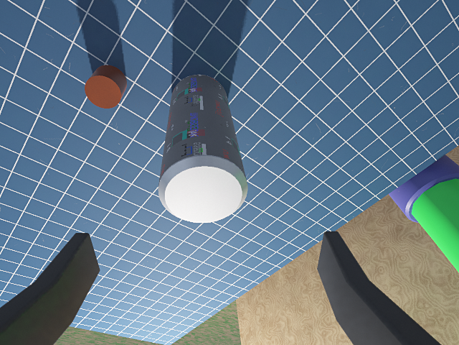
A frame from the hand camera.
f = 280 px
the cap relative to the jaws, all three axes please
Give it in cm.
Left 8.9 cm, then up 5.0 cm, then forward 13.4 cm
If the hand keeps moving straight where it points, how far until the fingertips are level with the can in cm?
4.2 cm
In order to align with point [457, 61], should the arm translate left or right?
Right
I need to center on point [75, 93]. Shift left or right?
Left
